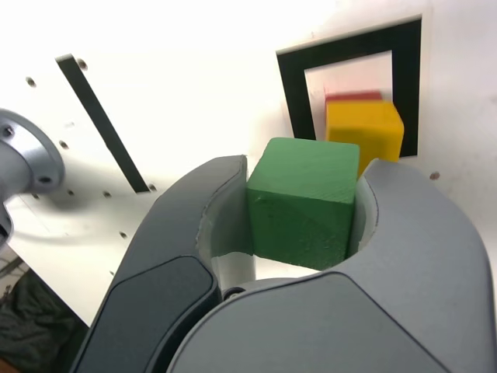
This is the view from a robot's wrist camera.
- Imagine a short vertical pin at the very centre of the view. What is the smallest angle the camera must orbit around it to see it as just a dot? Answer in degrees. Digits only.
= 38
